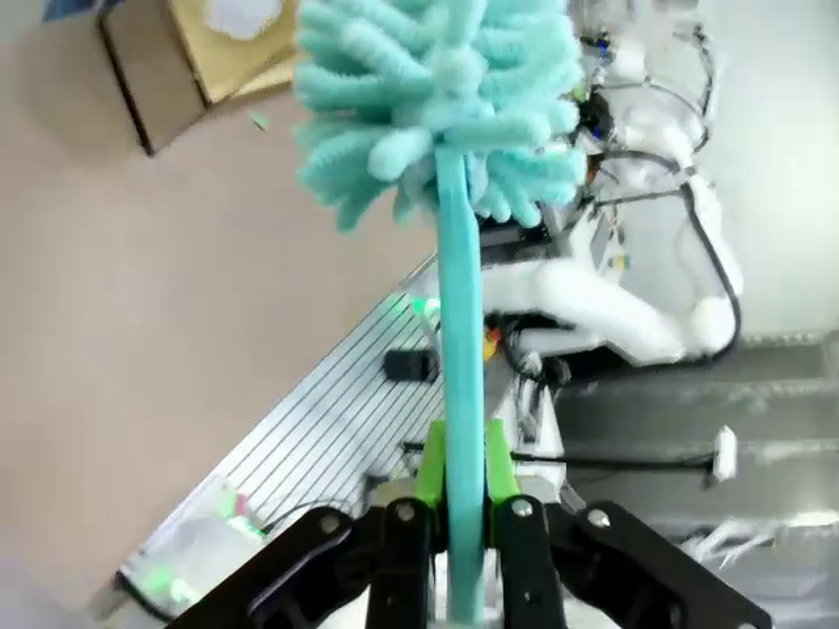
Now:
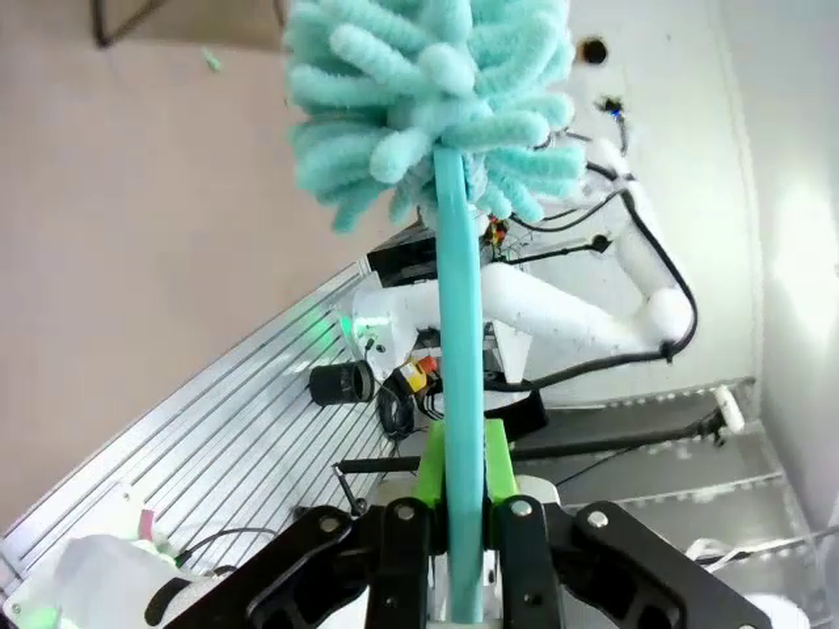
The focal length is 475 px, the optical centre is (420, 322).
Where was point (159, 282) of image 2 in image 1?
[238, 342]
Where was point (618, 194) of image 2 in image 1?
[679, 188]
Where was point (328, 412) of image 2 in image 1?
[398, 389]
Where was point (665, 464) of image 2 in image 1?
[741, 412]
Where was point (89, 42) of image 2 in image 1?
[142, 154]
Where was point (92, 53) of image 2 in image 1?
[145, 160]
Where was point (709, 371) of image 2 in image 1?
[795, 321]
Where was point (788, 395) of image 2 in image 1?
out of view
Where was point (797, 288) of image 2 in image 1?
out of view
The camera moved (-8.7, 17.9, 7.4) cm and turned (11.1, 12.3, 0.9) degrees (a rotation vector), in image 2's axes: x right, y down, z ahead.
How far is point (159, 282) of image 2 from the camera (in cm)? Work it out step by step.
Same point in image 1: (238, 342)
Lens distortion: too large to triangulate
Estimated depth: about 43.4 cm
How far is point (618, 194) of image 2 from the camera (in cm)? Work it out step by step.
Same point in image 1: (679, 188)
Lens distortion: too large to triangulate
Estimated depth: about 97.4 cm
